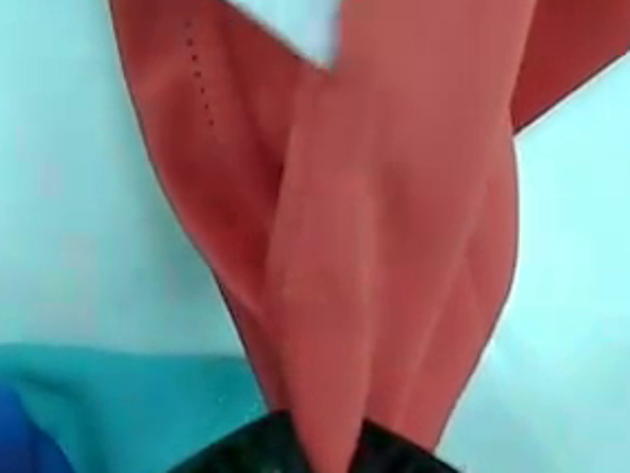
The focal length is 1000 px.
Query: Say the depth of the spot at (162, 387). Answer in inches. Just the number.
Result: 7.4
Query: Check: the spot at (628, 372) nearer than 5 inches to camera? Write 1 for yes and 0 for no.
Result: 0
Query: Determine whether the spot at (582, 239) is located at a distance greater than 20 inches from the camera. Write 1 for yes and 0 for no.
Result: 0
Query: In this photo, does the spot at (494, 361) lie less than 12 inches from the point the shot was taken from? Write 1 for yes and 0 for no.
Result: 1
